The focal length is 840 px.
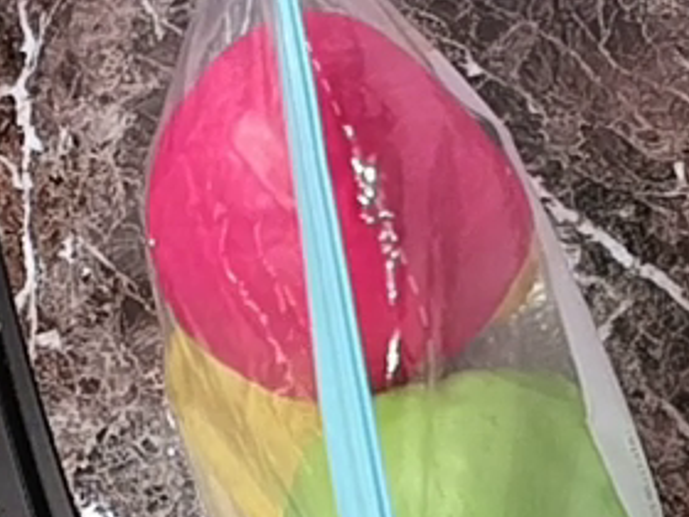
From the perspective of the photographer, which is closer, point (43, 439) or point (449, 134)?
point (449, 134)

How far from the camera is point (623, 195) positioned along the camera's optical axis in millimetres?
291

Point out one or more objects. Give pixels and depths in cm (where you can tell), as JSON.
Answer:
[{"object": "zip-top bag", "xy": [225, 18]}, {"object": "blue zipper", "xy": [323, 338], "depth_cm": 10.4}]

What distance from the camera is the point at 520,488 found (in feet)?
0.442

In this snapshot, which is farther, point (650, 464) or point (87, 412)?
point (87, 412)

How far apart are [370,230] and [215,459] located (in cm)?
5.2

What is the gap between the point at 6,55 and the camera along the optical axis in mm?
434

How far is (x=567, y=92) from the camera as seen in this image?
1.039 feet

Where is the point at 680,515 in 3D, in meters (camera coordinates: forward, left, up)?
(0.237, -0.103, -0.079)

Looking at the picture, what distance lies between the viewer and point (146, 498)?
294 millimetres

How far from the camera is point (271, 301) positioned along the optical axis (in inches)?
5.63

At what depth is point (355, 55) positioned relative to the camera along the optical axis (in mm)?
156

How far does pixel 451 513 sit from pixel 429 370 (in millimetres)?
24

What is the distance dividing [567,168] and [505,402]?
0.181m

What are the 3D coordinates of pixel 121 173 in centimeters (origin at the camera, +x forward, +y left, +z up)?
(36.5, 9.9, 3.8)

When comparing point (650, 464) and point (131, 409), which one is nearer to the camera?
point (650, 464)

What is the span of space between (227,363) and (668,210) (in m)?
0.194

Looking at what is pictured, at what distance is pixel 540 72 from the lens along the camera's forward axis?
1.065 feet
